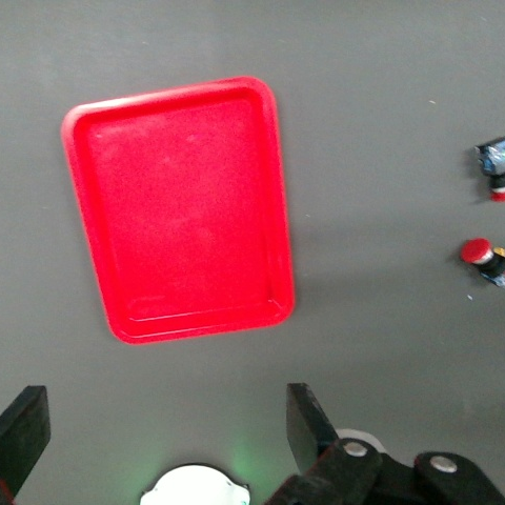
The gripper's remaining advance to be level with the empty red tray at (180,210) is 40.7cm.
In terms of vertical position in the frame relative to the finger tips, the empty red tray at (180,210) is further up.
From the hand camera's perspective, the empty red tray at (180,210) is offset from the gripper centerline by 9.0cm up.
